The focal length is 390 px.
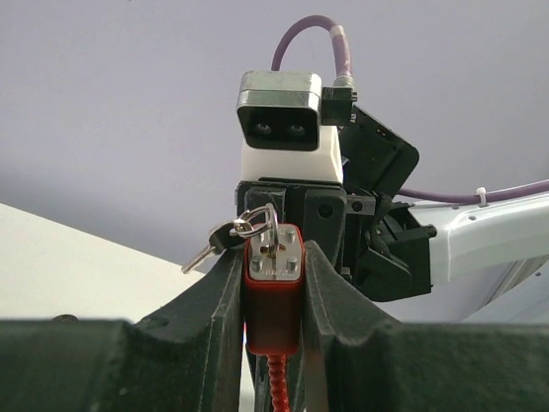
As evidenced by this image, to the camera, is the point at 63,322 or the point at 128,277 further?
the point at 128,277

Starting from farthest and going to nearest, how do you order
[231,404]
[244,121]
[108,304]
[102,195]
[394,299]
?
1. [102,195]
2. [108,304]
3. [394,299]
4. [244,121]
5. [231,404]

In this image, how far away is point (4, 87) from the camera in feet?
2.071

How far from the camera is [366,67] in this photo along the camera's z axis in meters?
0.595

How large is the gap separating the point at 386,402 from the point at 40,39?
28.88 inches

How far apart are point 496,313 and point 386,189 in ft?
0.669

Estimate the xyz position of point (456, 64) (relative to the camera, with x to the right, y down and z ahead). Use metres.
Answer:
(0.284, -0.220, 0.585)

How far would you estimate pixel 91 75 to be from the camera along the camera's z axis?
2.029 feet

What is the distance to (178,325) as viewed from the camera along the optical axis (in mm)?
72

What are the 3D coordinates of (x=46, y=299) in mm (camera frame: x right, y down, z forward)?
(-300, 123, 511)

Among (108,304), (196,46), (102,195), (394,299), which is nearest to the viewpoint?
(394,299)

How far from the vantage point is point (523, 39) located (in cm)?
56.6

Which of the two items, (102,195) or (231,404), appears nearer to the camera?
(231,404)

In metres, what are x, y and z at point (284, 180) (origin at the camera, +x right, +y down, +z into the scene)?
(0.006, -0.015, 0.223)

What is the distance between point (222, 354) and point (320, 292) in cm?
2.8

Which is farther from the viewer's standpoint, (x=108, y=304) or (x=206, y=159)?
(x=206, y=159)

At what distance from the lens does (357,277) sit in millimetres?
289

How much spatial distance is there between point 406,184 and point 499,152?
16.3 cm

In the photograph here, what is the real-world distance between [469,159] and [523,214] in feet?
1.205

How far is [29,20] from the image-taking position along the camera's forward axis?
0.591m

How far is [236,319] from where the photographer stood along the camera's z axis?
105 mm

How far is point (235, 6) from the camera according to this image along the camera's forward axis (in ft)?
1.873

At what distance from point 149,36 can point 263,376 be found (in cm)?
56.8
